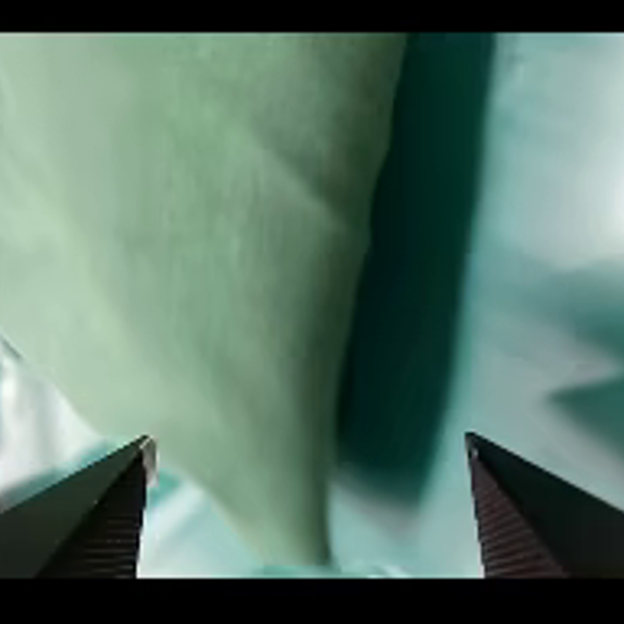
From where this photo was taken, how far away is pixel (248, 326)?
216 mm.
Straight-line distance, pixel (547, 206) to pixel (248, 326)?
89 mm.
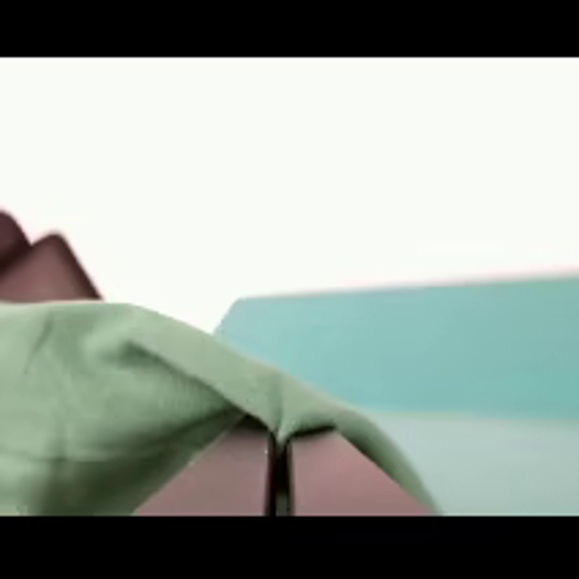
From where this photo was taken, how far away is pixel (342, 471)?
119 mm.
Straight-line distance, pixel (342, 471) to pixel (340, 476)?
3 mm.
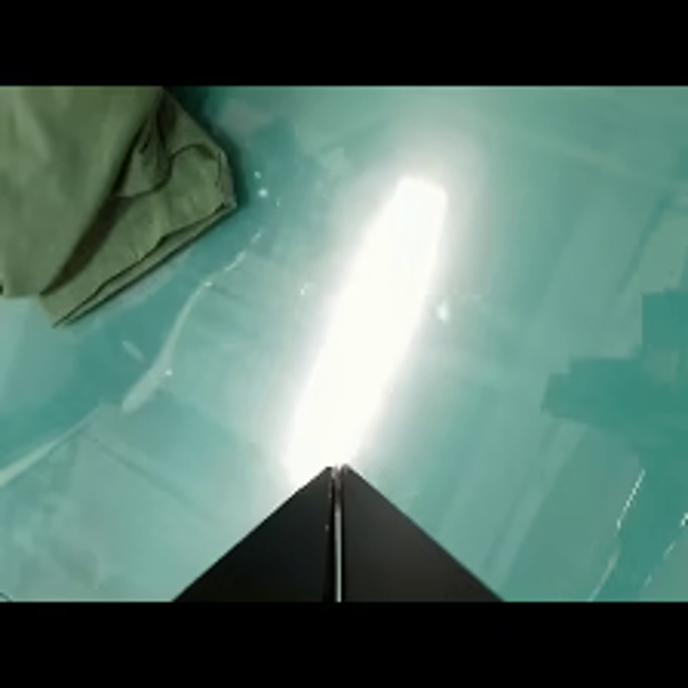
From where this photo was taken, how far away is pixel (357, 502)?
143 mm.
Straight-line distance, pixel (336, 511) to pixel (299, 465)?
306 mm.
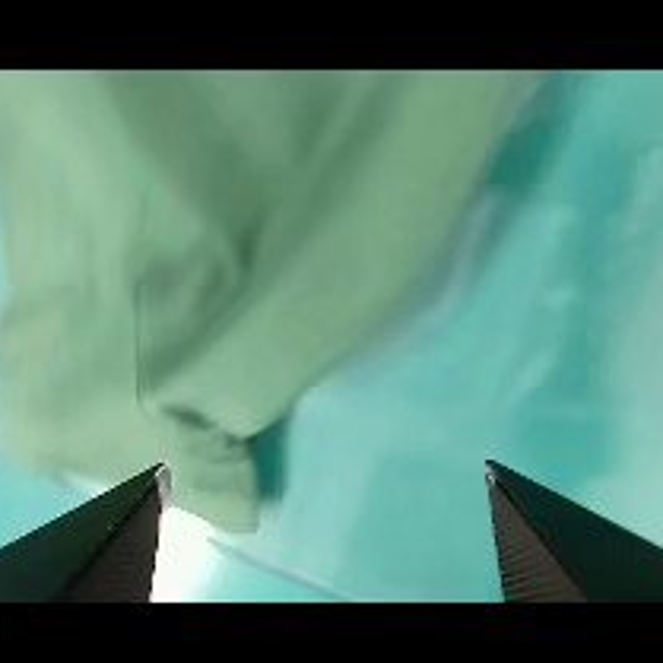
From where this photo was taken, how far away is pixel (118, 153)?
318 mm.
Straight-line distance, pixel (525, 176) to pixel (512, 461)?
132 mm.
